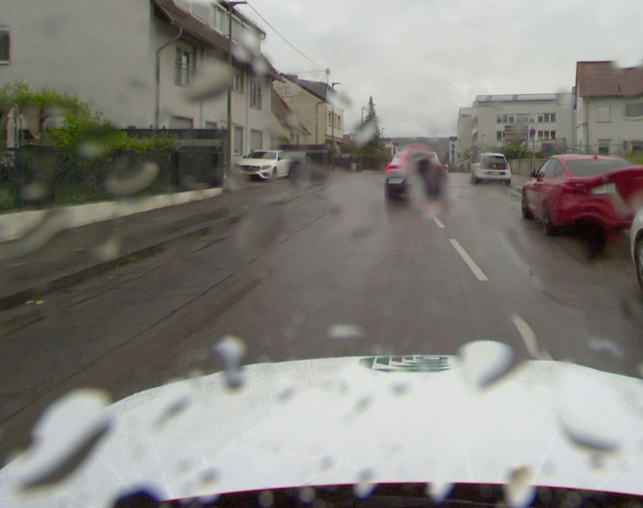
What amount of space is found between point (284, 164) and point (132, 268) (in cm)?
1959

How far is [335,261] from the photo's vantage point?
7885 mm

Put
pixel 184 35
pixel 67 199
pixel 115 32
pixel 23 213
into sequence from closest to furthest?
pixel 23 213
pixel 67 199
pixel 115 32
pixel 184 35

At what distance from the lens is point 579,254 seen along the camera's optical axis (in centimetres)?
860

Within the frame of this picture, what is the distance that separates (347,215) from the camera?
42.9 feet

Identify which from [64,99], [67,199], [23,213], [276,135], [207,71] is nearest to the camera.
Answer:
[23,213]

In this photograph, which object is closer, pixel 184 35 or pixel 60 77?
pixel 60 77

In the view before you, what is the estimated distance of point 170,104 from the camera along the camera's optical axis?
22.2 m

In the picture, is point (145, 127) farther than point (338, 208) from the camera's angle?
Yes

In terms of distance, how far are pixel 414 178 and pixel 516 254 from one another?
8358 millimetres

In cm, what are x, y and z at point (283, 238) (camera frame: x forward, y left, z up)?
(1023, 62, 32)

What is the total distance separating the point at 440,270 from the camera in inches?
273

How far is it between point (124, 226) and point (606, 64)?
173 ft

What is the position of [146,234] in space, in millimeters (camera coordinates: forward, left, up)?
(10501, 3062, 412)

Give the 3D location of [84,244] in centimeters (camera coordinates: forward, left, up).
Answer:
(936, 363, 22)

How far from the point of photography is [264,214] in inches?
564

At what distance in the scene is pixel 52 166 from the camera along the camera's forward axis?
10272 mm

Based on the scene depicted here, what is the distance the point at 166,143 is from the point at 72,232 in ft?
23.4

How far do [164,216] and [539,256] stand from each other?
27.7 ft

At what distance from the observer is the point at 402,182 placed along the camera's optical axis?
16.3 m

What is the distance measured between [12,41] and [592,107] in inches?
1764

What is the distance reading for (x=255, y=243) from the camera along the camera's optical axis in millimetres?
9766

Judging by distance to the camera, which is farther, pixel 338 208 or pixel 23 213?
pixel 338 208
